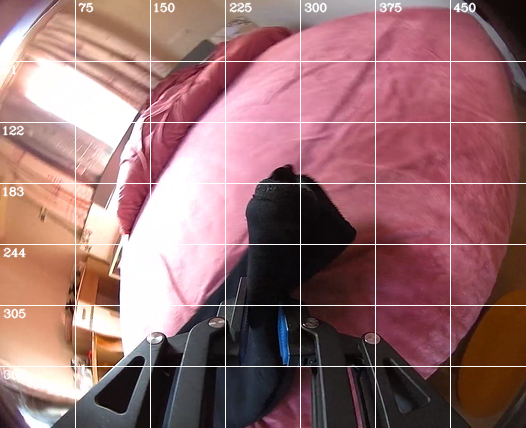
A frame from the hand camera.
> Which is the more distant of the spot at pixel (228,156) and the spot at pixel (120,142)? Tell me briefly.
The spot at pixel (120,142), by depth.
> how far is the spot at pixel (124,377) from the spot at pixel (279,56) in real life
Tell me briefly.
I'd say 35.3 inches.
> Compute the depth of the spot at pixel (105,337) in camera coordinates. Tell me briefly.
Estimated at 42.7 inches.
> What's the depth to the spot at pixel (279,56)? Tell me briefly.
About 22.3 inches from the camera.
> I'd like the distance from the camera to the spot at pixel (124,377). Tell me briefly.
1.7 inches or so.
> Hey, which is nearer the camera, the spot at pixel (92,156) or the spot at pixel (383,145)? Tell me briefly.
The spot at pixel (383,145), by the look of it.
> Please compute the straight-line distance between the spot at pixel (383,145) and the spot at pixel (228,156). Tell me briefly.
I get 12.7 inches.
